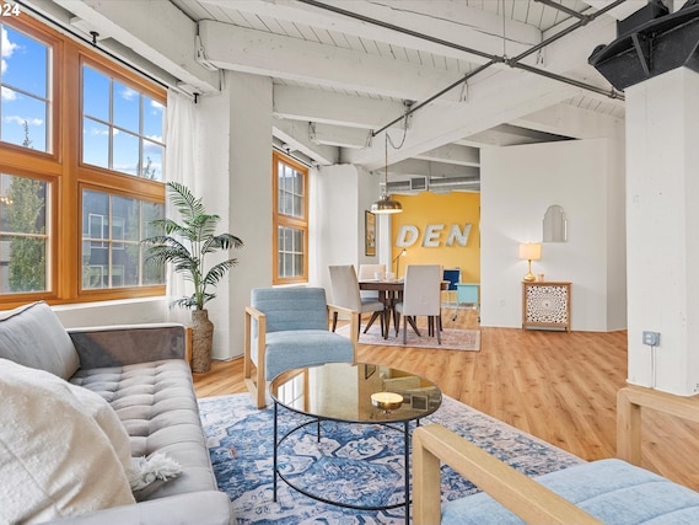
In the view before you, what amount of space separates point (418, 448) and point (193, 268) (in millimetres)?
3283

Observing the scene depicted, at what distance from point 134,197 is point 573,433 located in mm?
3905

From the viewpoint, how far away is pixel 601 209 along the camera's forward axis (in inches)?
238

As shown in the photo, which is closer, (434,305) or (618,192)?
(434,305)

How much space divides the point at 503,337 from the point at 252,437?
13.7 ft

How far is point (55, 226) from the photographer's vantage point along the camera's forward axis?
3.24 m

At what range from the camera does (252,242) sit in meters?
4.67

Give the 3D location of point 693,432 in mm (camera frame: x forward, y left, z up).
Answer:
(2535, -2069, -1019)

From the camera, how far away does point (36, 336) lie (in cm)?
193

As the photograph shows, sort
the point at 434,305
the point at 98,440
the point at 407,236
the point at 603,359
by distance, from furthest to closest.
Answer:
the point at 407,236 > the point at 434,305 > the point at 603,359 > the point at 98,440

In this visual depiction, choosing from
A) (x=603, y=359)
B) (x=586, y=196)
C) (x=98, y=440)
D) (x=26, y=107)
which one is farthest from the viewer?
(x=586, y=196)

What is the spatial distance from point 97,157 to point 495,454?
12.0ft

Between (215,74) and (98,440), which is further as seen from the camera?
(215,74)

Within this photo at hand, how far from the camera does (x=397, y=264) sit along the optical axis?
404 inches

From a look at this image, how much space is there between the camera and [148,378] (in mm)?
2188

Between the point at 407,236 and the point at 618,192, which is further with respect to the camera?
the point at 407,236

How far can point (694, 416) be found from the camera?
1.17m

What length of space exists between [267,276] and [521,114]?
3.44 m

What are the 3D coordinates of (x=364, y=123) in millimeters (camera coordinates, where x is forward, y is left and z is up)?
(5833, -205, 1891)

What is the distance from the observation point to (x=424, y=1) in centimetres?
344

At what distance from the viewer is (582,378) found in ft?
12.2

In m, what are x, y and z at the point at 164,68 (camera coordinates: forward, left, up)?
(3.84, 1.65, 1.73)

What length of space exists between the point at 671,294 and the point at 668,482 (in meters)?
2.57
